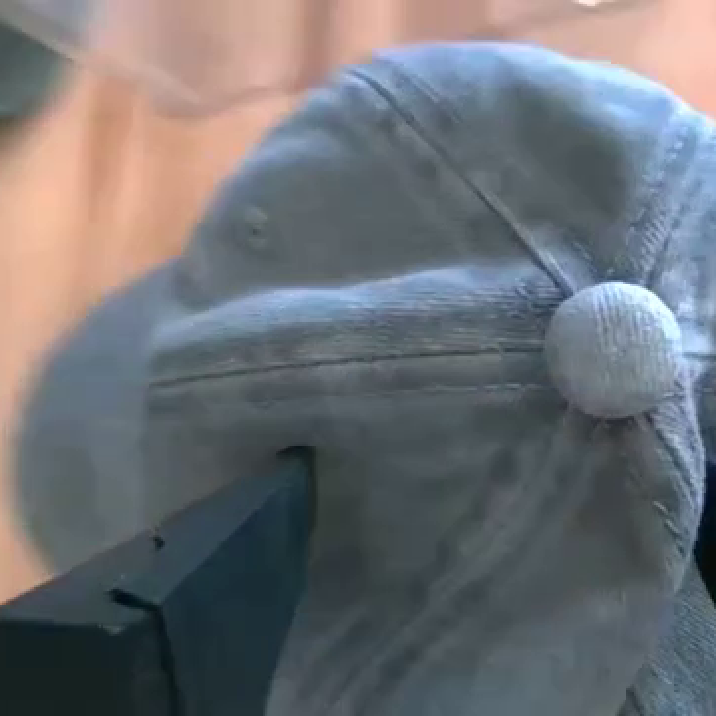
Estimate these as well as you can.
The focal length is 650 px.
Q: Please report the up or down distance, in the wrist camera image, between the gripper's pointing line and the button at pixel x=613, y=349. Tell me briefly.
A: Nudge it 2.9 centimetres up.
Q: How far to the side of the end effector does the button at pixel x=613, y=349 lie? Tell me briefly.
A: Best guess: 1.0 centimetres to the right.
